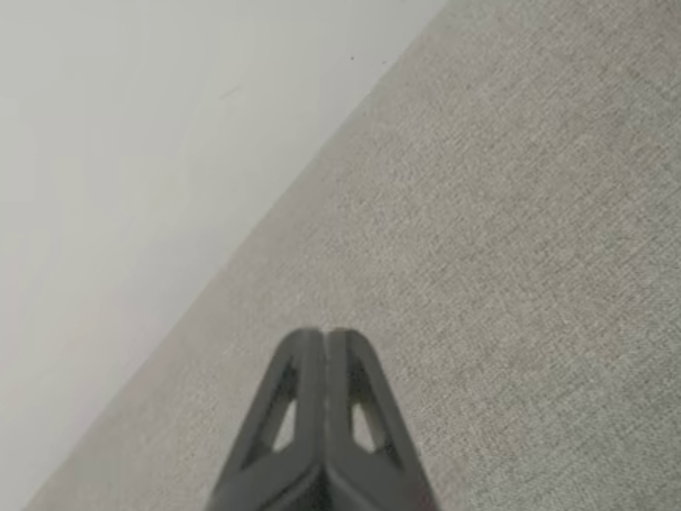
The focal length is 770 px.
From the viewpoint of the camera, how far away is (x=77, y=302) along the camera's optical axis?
0.625 m

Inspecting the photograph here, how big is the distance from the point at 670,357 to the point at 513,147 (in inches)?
4.12

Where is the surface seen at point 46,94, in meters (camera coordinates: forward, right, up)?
(0.569, -0.222, 0.121)

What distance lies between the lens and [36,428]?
0.631m

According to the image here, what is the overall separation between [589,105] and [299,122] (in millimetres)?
401

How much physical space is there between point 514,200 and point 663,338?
0.258ft

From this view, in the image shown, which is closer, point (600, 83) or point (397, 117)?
point (600, 83)

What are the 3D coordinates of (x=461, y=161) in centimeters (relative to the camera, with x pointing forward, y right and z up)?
(29.0, 4.6, 3.5)

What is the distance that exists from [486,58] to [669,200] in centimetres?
13.0

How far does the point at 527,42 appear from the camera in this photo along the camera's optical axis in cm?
29.7

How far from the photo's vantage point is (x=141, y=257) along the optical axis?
62.7 centimetres

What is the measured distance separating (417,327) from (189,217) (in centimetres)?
40.1

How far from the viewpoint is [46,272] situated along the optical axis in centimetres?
61.2

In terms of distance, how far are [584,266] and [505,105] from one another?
90mm

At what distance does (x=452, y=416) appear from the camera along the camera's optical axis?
0.232 m

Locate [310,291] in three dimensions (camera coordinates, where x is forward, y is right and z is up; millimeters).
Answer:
(336, -13, -16)

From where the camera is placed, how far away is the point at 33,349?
24.46 inches

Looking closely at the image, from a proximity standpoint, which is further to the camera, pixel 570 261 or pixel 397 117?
pixel 397 117

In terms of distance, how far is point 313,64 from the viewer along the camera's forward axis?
60.9 centimetres

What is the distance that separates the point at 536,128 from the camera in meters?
0.264
